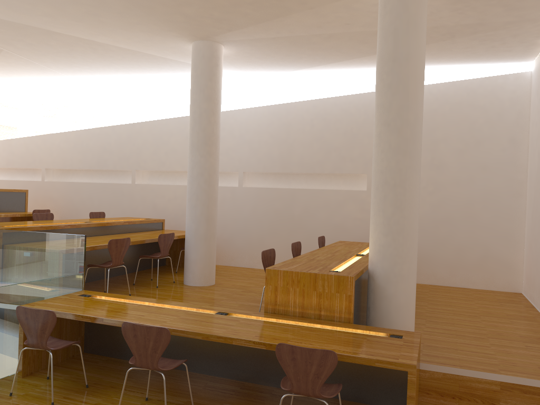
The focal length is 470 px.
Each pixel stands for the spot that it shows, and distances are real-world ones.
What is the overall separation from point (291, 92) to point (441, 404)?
5602mm

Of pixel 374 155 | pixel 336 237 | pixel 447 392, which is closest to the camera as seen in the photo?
pixel 447 392

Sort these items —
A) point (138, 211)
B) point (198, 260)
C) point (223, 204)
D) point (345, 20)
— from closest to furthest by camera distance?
1. point (345, 20)
2. point (198, 260)
3. point (223, 204)
4. point (138, 211)

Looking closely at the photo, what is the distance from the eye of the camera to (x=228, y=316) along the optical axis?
3.83 metres

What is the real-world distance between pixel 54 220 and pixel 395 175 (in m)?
4.81

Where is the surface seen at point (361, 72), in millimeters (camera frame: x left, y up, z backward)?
(-1439, 2044, -7353)

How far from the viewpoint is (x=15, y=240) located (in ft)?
16.0

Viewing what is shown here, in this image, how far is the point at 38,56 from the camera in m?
7.53

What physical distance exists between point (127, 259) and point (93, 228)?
85cm

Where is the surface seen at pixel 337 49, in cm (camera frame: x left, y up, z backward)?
(-90, 203, -623)

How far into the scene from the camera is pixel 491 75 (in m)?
6.84

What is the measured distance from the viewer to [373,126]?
7.30 m

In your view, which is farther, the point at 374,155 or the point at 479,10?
the point at 479,10

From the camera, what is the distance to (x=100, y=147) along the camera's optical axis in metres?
9.08

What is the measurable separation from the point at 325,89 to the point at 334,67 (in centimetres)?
62

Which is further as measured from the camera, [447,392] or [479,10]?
[479,10]

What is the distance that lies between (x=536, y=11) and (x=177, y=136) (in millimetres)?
5825

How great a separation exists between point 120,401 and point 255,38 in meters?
4.51

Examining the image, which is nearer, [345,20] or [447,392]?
[447,392]

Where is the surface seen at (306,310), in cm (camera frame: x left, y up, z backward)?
(-30, -90, -389)

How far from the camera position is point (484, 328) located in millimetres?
4629

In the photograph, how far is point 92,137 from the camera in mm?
9145

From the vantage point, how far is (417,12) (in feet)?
13.3
